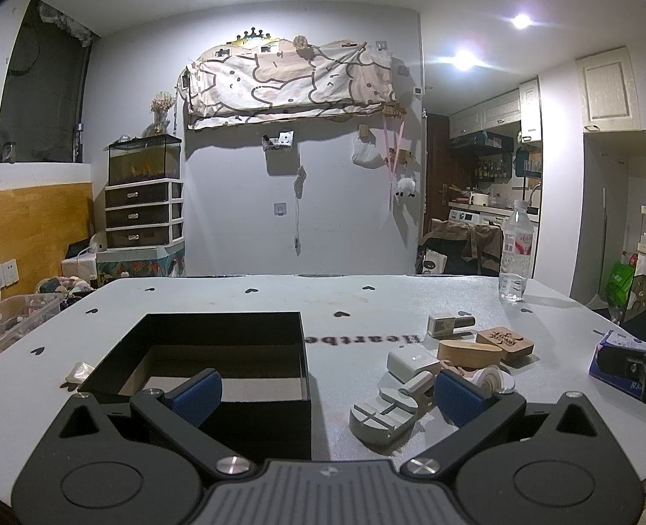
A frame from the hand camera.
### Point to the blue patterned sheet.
No blue patterned sheet in view.

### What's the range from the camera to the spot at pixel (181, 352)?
Around 360 mm.

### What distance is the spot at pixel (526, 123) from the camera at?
Around 1934 mm.

